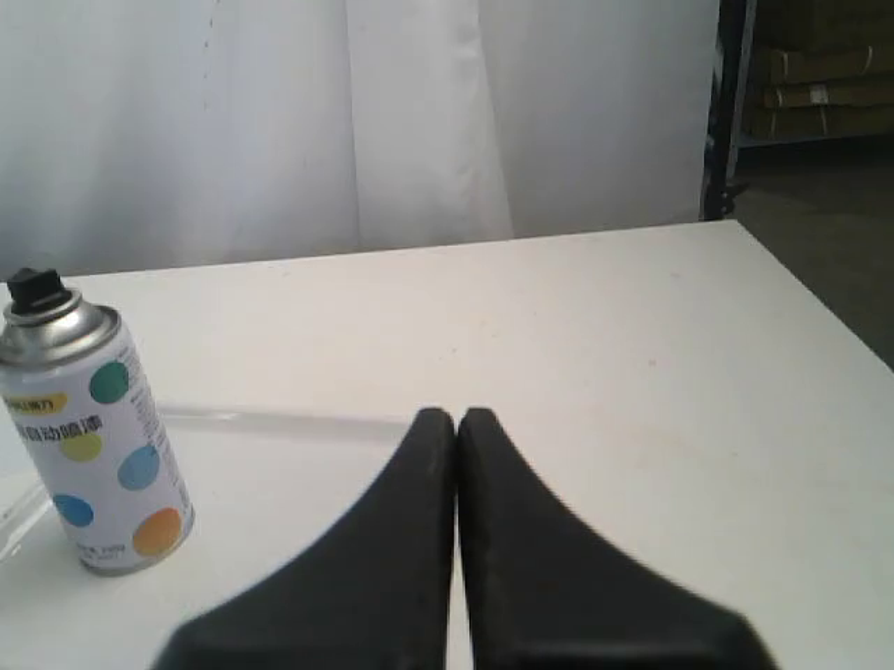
1. Fingertips to the can, what's the distance? (Unit: cm)
25.4 cm
